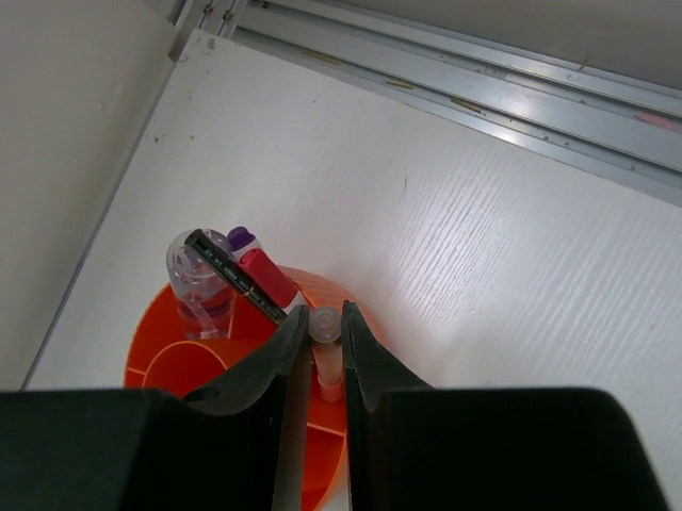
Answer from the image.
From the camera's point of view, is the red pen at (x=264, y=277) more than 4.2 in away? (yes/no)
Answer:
yes
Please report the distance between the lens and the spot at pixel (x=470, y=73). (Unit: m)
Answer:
0.301 m
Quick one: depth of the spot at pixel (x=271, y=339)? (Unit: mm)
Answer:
107 mm
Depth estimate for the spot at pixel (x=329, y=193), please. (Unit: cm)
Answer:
31.9 cm
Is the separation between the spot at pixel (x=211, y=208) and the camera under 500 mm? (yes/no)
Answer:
yes
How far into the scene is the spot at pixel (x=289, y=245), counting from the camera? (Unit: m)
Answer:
0.328 m
